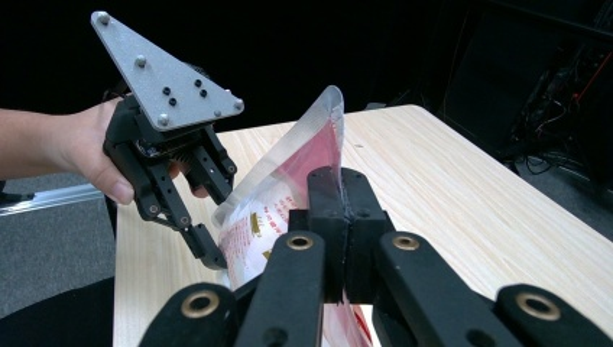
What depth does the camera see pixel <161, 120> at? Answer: 0.171 m.
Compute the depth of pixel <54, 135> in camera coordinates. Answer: 0.250 m.
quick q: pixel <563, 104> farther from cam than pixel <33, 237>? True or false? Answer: True.
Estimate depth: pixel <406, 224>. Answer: 0.415 m.
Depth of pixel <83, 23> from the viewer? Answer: 0.960 m.
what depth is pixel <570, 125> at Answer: 1.597 m.
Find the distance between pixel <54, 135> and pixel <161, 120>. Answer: 0.146 m.
